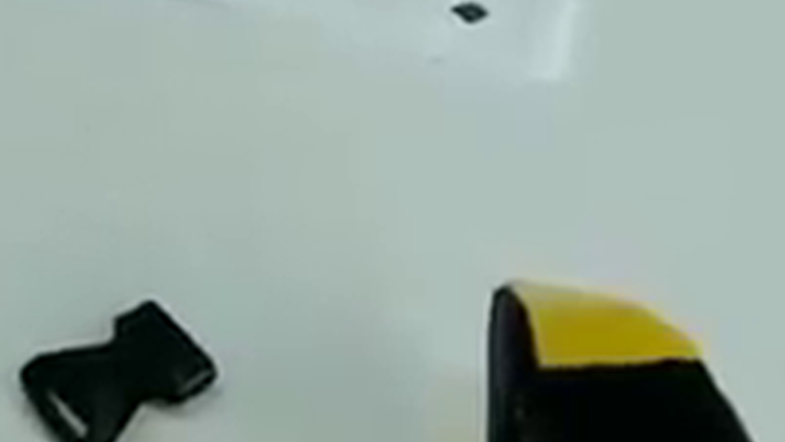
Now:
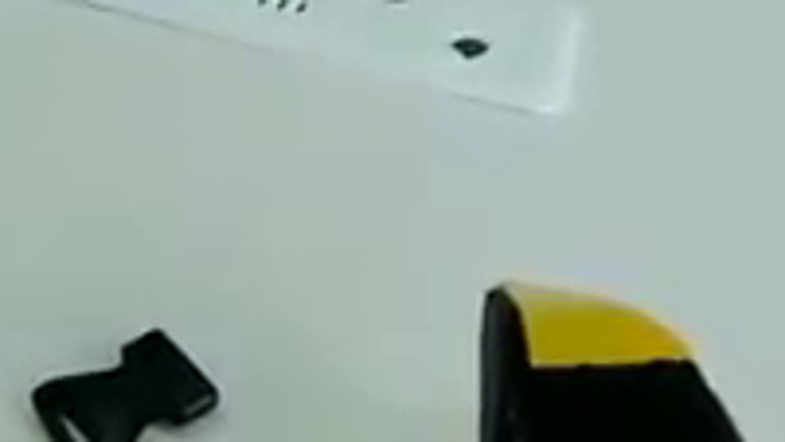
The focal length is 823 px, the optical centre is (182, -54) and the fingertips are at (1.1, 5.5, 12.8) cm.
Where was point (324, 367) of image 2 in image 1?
[323, 339]
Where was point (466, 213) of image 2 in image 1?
[462, 182]
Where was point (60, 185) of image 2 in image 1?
[48, 152]
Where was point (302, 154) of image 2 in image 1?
[296, 119]
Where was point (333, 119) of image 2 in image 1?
[328, 84]
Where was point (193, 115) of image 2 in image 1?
[184, 79]
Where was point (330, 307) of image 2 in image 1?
[327, 276]
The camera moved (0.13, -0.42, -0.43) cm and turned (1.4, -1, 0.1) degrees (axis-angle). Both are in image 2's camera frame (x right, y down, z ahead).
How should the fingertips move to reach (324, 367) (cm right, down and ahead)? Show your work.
Same point in image 1: (323, 339)
Lens distortion: too large to triangulate
Depth by eye: about 13.5 cm
Right of the camera: about 2.6 cm
Down from the camera: about 7.7 cm
Offset = (right, down, depth) - fingertips = (2.6, 7.7, 13.5) - (1.1, 5.5, 12.8) = (1.5, 2.2, 0.7) cm
If I closed now, would that point be between the fingertips? no
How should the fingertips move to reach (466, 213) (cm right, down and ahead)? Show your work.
Same point in image 1: (462, 182)
Lens distortion: too large to triangulate
Depth by eye: about 16.7 cm
Right of the camera: about 6.3 cm
Down from the camera: about 5.9 cm
Offset = (right, down, depth) - fingertips = (6.3, 5.9, 16.7) - (1.1, 5.5, 12.8) = (5.2, 0.4, 3.9) cm
If I closed now, would that point be between the fingertips? no
